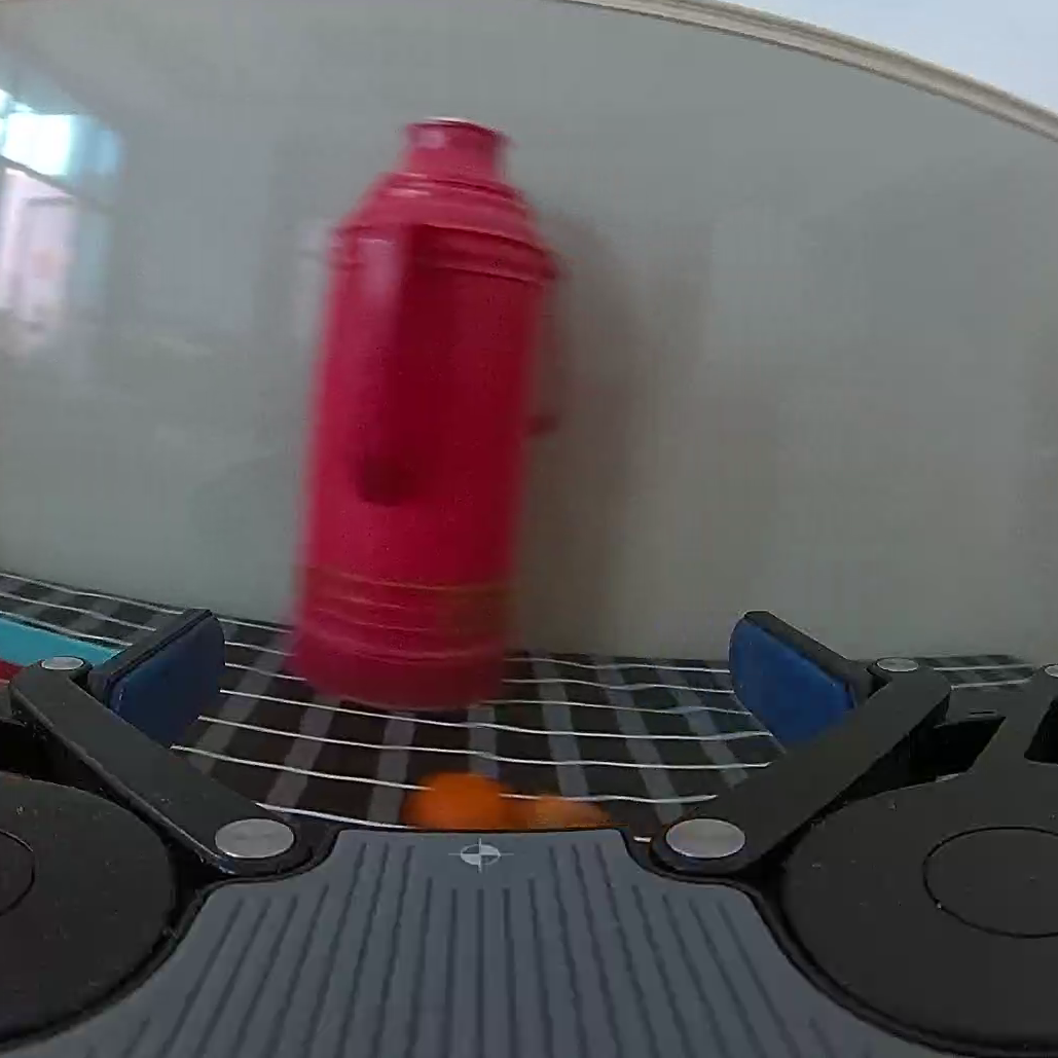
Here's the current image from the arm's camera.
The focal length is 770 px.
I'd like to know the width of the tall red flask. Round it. It's about 13 cm across.
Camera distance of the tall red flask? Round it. 42 cm or so.
